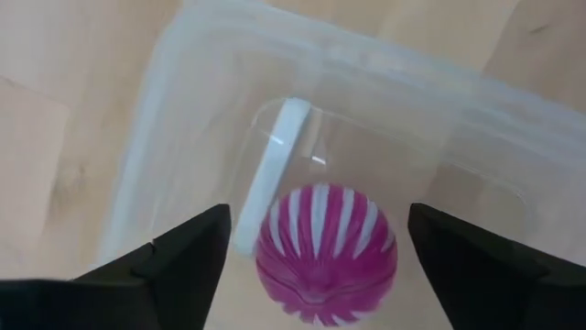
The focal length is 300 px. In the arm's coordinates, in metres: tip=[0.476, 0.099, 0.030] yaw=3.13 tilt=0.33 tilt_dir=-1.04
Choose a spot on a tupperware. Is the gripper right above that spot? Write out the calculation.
Tupperware: at (183, 119)
Spot straight below the gripper: (322, 219)
Gap right in the picture ≈ -0.073 m
Gap up in the picture ≈ 0.040 m
Picture right, in the arm's axes = (cos(yaw), sin(yaw)) = (cos(3.13), sin(3.13)) = (-1.000, 0.012)
Picture up, in the arm's axes = (-sin(yaw), cos(yaw)) = (-0.012, -1.000)
Move = gap right × picture right + gap up × picture up = -0.073 × (-1.000, 0.012) + 0.040 × (-0.012, -1.000) = (0.073, -0.041) m
Goal = tip + move = (0.476, 0.099) + (0.073, -0.041) = (0.549, 0.058) m
Distance to move = √(0.073² + (-0.041)²) = 0.084 m
Lined up (within 0.02 m)? 0.084 ≥ 0.02, so no
